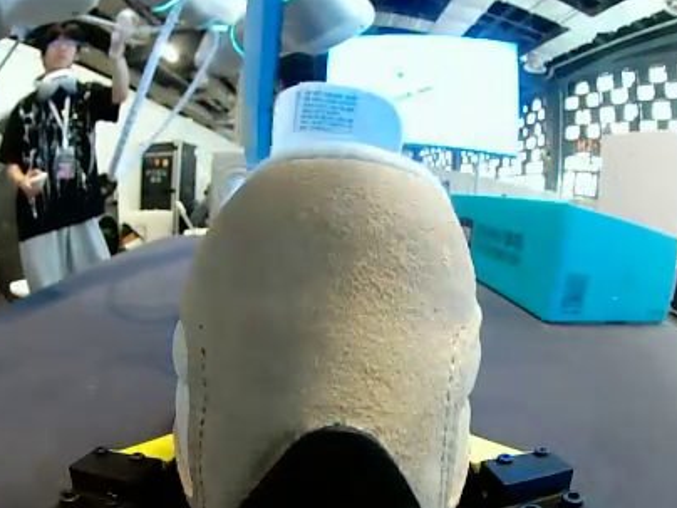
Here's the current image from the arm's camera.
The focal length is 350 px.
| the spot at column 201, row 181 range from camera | 491 cm |
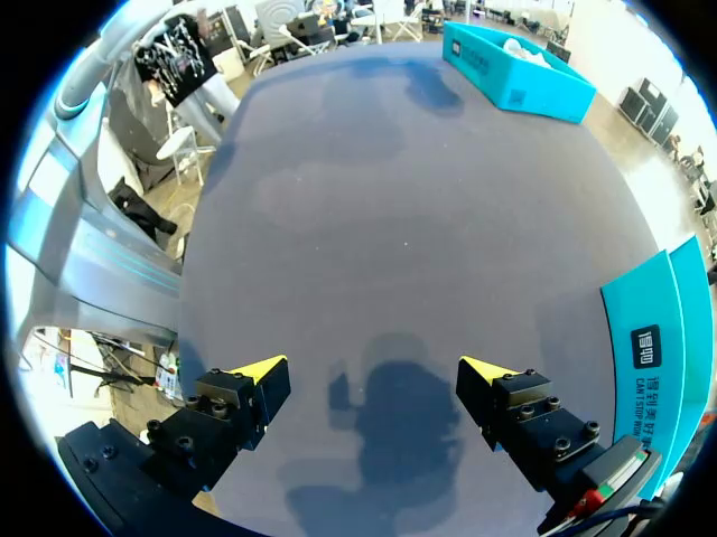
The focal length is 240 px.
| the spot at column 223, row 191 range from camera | 35 cm |
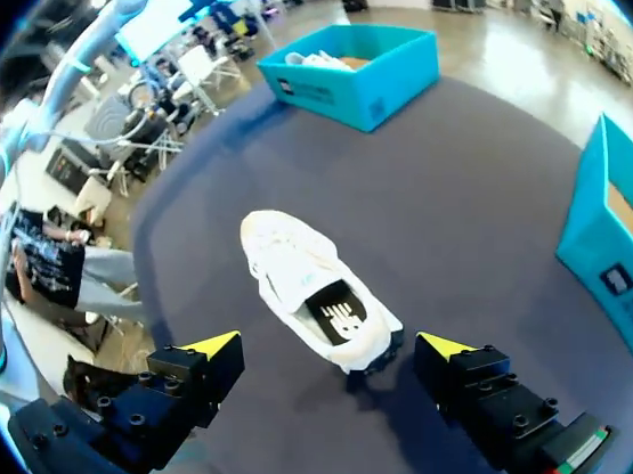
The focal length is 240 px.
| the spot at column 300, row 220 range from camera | 40 cm |
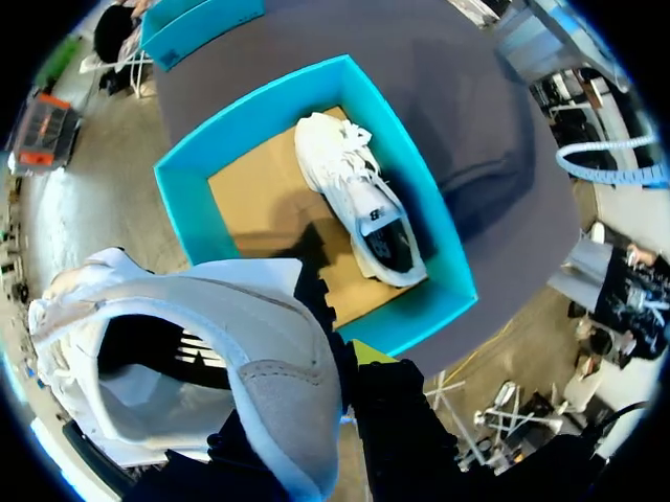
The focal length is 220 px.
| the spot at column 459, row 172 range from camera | 36 cm |
